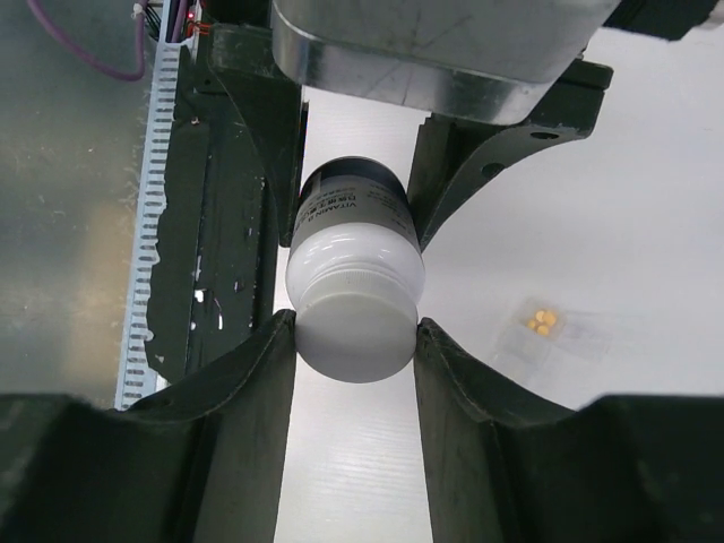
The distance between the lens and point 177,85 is 45 cm.
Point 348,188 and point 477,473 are 12 cm apart.
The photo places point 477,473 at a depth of 7 cm.
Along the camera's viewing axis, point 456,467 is 8 cm out.
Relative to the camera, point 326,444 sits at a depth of 40 cm.
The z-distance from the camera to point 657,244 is 40 cm.
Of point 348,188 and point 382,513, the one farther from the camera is point 382,513.
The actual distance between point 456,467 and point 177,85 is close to 48 cm.
